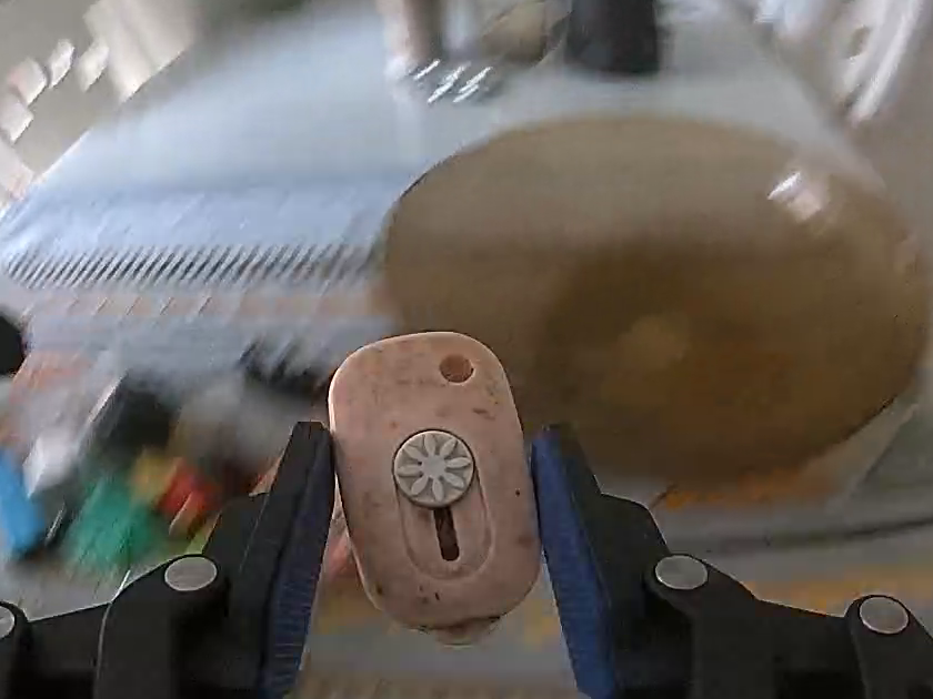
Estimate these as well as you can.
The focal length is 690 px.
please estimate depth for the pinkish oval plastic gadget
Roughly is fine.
110 mm
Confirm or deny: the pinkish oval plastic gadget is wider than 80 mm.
Nope
